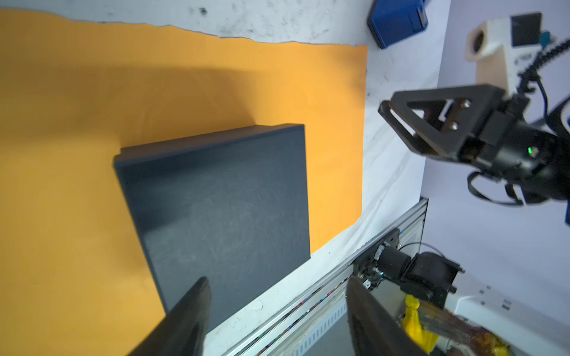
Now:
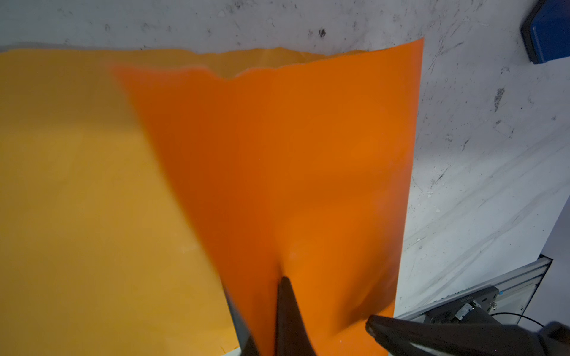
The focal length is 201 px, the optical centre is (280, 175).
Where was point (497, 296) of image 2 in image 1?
[399, 235]
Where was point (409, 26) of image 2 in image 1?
[283, 12]
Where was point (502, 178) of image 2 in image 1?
[381, 139]
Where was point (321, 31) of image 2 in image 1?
[202, 9]
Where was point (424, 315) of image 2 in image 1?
[352, 264]
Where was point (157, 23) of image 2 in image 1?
out of view
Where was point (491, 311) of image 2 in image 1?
[398, 247]
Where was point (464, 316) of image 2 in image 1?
[379, 255]
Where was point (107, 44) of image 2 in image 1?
out of view
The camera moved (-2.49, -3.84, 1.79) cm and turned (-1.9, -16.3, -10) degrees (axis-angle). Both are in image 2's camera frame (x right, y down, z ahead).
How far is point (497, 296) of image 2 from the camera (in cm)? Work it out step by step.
In image 1: (399, 235)
Lens distortion: small, but non-square pixels can throw off triangulation
Estimated depth: about 42.7 cm
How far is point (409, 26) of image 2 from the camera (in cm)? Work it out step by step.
In image 1: (283, 12)
Lens distortion: small, but non-square pixels can throw off triangulation
Estimated depth: about 18.1 cm
